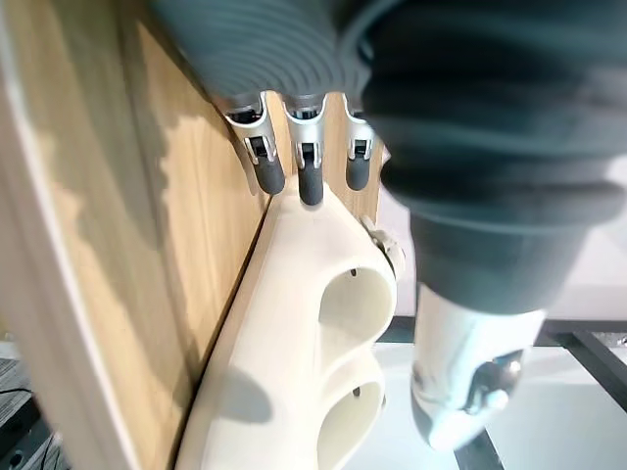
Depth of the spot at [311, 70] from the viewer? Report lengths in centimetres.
approximately 6.7 centimeters
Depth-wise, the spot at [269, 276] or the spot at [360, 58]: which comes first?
the spot at [360, 58]
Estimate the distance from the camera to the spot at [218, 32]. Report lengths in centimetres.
approximately 6.0 centimeters
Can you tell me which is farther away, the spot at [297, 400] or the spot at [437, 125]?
the spot at [297, 400]
